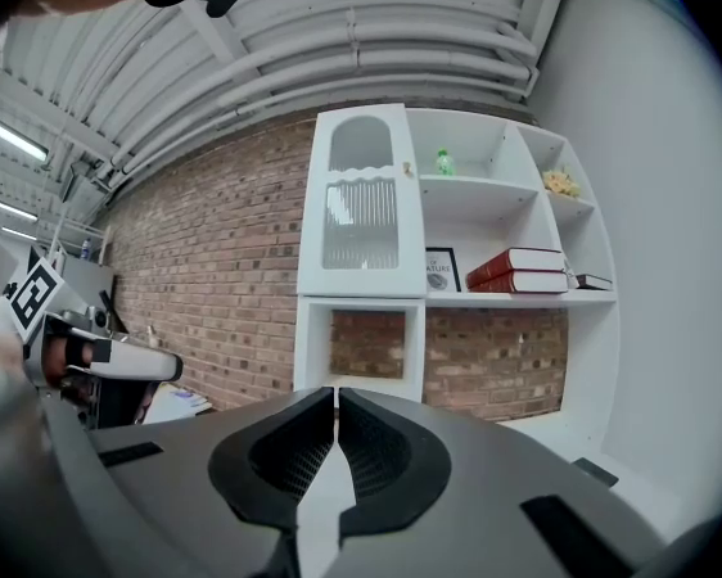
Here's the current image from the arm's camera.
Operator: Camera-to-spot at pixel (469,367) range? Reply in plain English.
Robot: Along the camera's viewing axis, the spot at pixel (469,367) is 25.6 inches out.
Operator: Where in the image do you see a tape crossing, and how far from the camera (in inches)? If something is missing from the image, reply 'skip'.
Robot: skip
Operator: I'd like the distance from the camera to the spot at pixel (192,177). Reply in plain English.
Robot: Along the camera's viewing axis, the spot at pixel (192,177) is 39.2 inches out.
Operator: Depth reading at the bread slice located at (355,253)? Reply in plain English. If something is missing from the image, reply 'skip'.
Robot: skip
